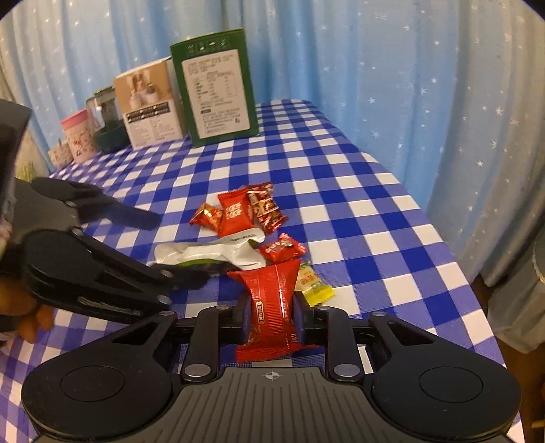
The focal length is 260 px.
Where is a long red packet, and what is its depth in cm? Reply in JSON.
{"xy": [273, 303], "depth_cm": 13.2}
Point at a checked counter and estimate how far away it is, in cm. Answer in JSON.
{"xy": [358, 218], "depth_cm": 26.1}
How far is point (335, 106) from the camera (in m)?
0.679
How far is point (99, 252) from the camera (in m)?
0.120
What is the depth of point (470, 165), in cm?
64.1
